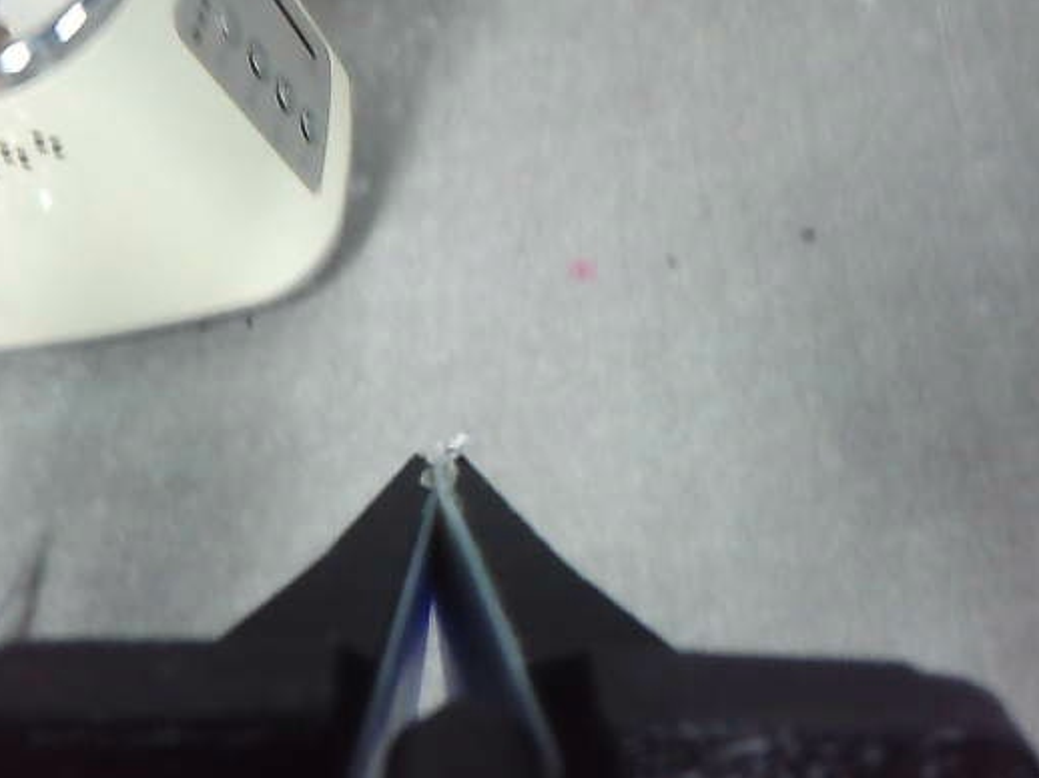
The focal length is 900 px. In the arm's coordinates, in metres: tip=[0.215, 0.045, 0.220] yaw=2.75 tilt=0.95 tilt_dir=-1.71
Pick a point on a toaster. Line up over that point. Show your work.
Toaster: pixel (83, 135)
Spot straight below the gripper: (657, 682)
Error right in the image: about -0.149 m
Error up in the image: about 0.151 m
Image right, in the arm's axes = (cos(yaw), sin(yaw)) = (cos(2.75), sin(2.75)) = (-0.924, 0.382)
Image up, in the arm's axes = (-sin(yaw), cos(yaw)) = (-0.382, -0.924)
Move = error right * image right + error up * image up = -0.149 * (-0.924, 0.382) + 0.151 * (-0.382, -0.924) = (0.080, -0.196) m
New position = tip + move = (0.215, 0.045) + (0.080, -0.196) = (0.295, -0.151) m
Length of the move = sqrt(0.080^2 + (-0.196)^2) = 0.212 m
Lined up before the move (within 0.02 m)? 0.212 >= 0.02, so no
